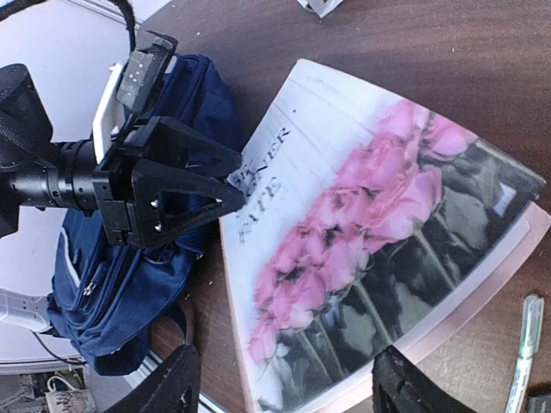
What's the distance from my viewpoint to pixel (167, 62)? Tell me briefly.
Close to 167 mm.
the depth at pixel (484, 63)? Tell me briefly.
I'd say 172 mm.
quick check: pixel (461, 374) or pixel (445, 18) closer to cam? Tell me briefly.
The closer one is pixel (461, 374).
